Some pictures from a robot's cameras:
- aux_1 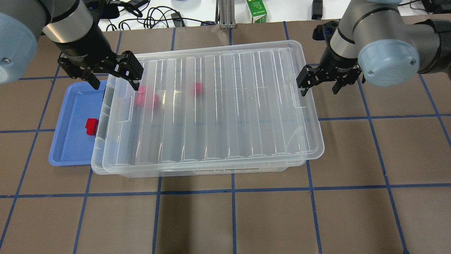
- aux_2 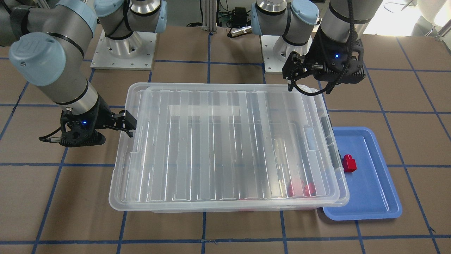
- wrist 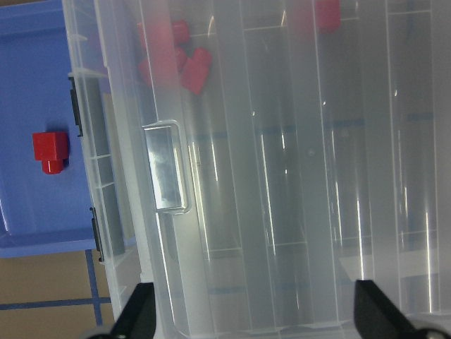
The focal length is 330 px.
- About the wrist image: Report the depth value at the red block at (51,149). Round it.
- Close to 43 cm.
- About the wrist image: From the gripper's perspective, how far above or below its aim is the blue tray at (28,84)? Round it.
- Roughly 14 cm up.
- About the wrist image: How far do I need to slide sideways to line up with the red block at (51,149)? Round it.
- Looks like 25 cm to the left.
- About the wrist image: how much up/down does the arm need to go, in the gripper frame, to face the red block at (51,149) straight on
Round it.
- 5 cm up in the wrist view.
